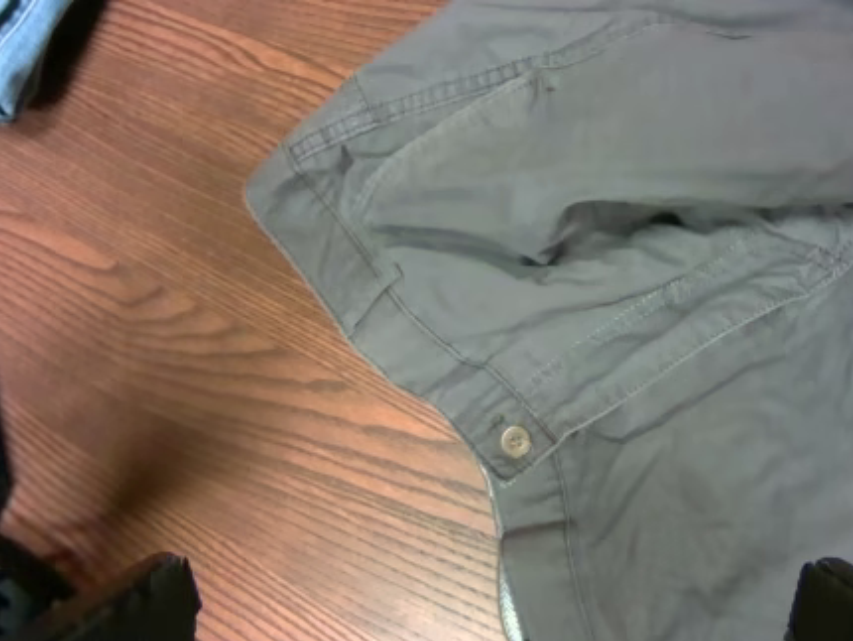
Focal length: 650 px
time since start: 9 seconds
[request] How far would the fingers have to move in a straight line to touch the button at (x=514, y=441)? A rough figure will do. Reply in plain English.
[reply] I'd put it at 9 in.
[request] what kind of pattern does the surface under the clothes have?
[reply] wavy wood grain
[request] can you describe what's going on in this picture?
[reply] a wrinkled garment with a waistband and a button is lying on a wooden surface. a bit of blue fabric shows in the top left corner, and dark gripper parts poke in at the bottom corners.
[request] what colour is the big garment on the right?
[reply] greyish green
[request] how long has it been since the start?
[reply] it's been 9 seconds since the start.
